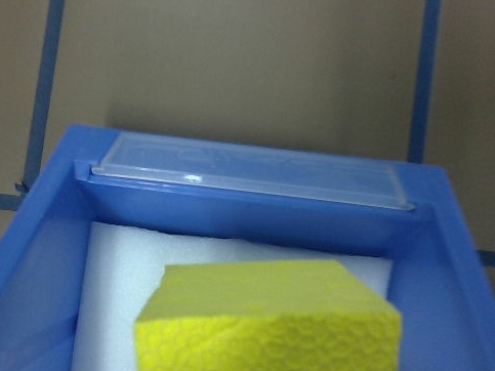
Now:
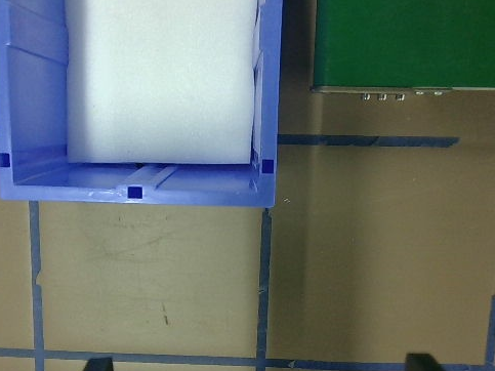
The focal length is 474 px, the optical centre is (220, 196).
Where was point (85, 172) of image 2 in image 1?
out of view
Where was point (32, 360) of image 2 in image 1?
out of view
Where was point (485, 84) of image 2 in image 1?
out of view
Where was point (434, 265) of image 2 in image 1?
out of view
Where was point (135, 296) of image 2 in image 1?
out of view
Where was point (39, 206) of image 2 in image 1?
out of view
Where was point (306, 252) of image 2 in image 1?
out of view
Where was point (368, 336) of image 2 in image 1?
out of view
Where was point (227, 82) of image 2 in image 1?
out of view
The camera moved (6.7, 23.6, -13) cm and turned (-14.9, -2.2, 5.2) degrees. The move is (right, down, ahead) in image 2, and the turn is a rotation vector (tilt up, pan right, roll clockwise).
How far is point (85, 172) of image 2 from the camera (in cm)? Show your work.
In image 1: out of view, so can't triangulate
Estimated depth ≈ 41.5 cm
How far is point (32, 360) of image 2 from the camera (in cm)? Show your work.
In image 1: out of view, so can't triangulate
Estimated depth ≈ 51.4 cm
